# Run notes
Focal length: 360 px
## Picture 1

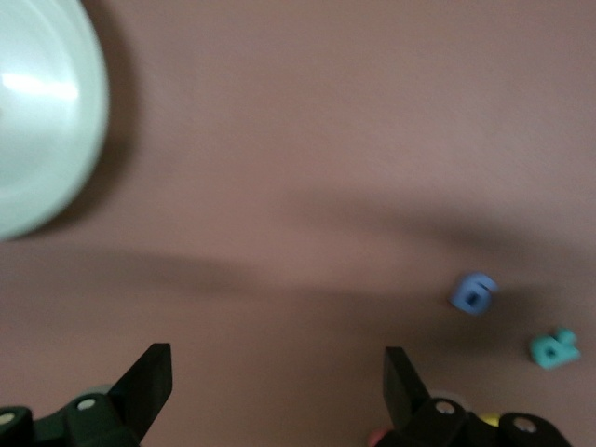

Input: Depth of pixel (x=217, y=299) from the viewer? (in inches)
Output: 10.9
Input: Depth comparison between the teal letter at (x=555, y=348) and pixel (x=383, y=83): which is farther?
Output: teal letter at (x=555, y=348)
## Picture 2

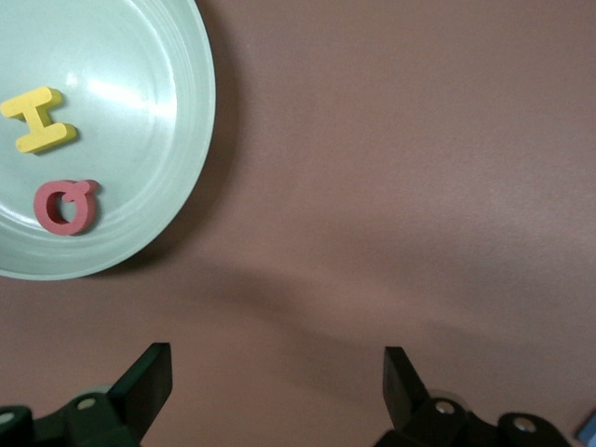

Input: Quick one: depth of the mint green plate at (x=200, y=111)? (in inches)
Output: 7.3
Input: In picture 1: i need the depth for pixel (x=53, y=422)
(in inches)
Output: 4.0
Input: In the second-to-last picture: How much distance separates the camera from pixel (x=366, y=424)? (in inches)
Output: 12.3
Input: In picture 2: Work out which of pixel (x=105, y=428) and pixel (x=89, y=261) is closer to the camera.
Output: pixel (x=105, y=428)
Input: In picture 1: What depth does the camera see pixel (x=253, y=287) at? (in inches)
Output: 10.9
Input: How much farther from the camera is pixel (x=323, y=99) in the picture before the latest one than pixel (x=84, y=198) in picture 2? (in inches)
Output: 1.9
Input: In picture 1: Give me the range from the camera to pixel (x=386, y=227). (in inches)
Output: 10.9
